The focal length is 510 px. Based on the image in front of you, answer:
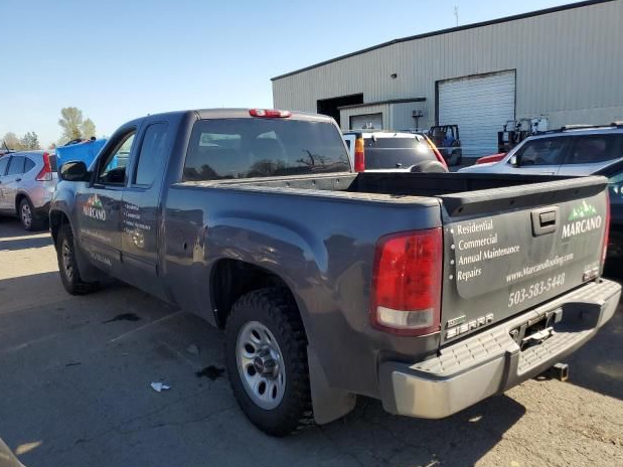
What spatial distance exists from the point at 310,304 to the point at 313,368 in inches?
13.6

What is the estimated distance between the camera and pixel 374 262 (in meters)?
2.24

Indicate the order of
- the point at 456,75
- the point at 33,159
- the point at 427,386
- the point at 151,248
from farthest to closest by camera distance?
the point at 456,75 → the point at 33,159 → the point at 151,248 → the point at 427,386

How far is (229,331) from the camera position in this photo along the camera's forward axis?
3260 millimetres

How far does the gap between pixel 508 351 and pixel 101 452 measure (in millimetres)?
2298

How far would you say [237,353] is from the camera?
323 cm

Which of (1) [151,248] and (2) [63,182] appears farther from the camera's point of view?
(2) [63,182]

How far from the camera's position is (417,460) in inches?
108

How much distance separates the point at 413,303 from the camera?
223cm

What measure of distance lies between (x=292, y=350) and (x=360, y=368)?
0.48 meters

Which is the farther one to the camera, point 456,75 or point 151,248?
point 456,75

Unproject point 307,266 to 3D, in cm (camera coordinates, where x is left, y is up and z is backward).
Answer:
(2, -16, -255)

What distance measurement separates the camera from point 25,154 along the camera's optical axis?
1170cm

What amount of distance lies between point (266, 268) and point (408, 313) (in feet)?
3.01

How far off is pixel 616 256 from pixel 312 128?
331 cm

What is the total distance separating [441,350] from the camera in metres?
2.34

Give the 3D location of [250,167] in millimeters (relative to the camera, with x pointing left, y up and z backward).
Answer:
(499, 536, -4175)

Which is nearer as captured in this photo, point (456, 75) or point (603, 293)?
point (603, 293)

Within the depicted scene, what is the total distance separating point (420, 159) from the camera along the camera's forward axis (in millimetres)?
8878

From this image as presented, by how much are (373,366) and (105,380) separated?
2377 mm

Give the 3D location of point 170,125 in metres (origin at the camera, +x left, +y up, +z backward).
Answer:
(1.09, 0.84, -3.98)

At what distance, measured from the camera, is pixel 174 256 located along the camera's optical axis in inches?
147

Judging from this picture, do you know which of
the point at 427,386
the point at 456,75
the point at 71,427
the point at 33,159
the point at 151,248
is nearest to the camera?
the point at 427,386
